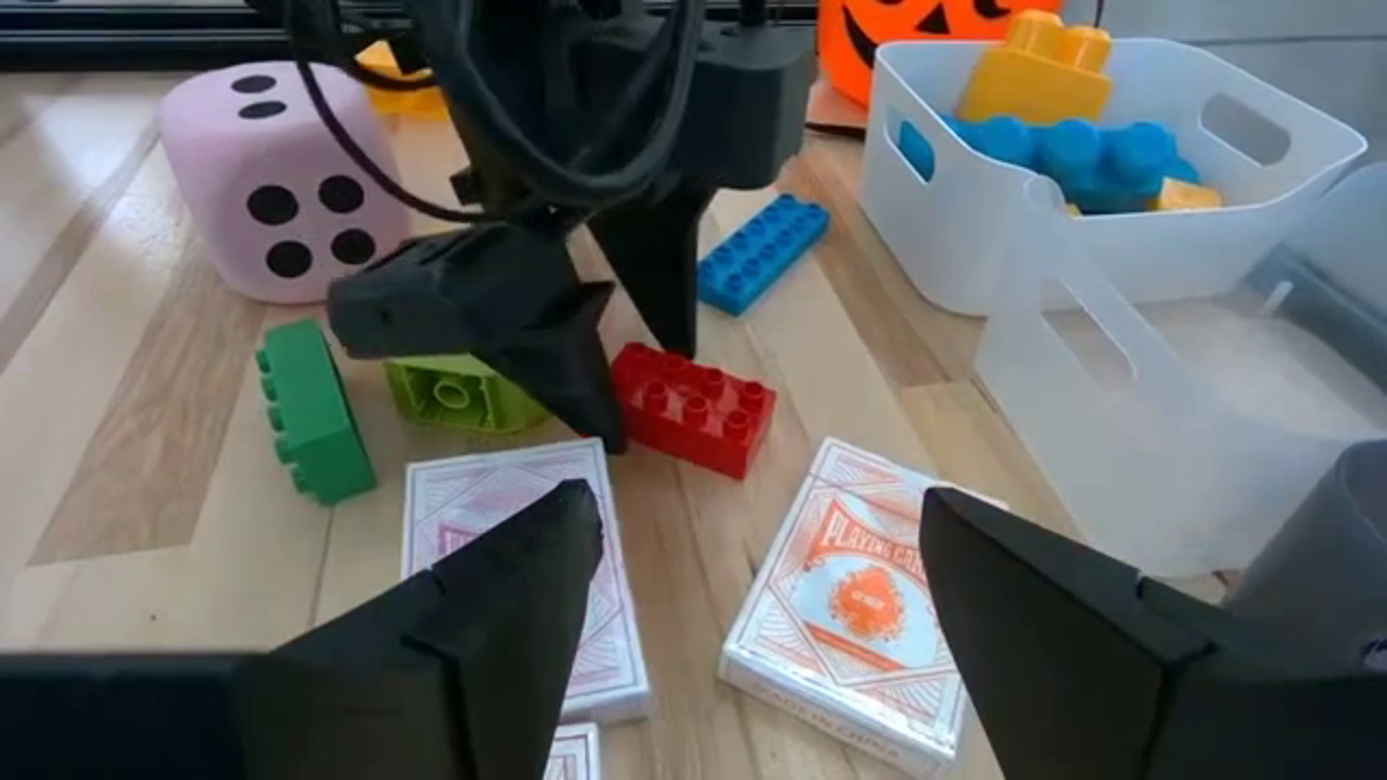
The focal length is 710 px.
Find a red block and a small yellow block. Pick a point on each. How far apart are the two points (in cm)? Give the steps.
Red block: at (696, 410), depth ≈ 25.3 cm
Small yellow block: at (1036, 83), depth ≈ 35.5 cm
Difference across the image ≈ 23.7 cm
Depth difference = 35.5 - 25.3 = 10.2 cm
Distance = √(difference across the image² + depth difference²) = √(23.7² + 10.2²) = 25.8 cm
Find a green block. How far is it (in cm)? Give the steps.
Position in the image: (319, 451)
Opposite edges: (272, 427), (345, 401)
Size in pixels = √((345 - 272)² + (427 - 401)²) = 77 px
Physical size ≈ 2.6 cm
Depth = focal length × physical size / size in pixels = 710 × 2.6 / 77 = 24.0 cm
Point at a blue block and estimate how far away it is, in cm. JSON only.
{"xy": [744, 267], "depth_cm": 33.5}
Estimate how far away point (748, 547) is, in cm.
24.1
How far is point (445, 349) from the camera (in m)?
0.171
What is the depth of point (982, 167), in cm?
28.1
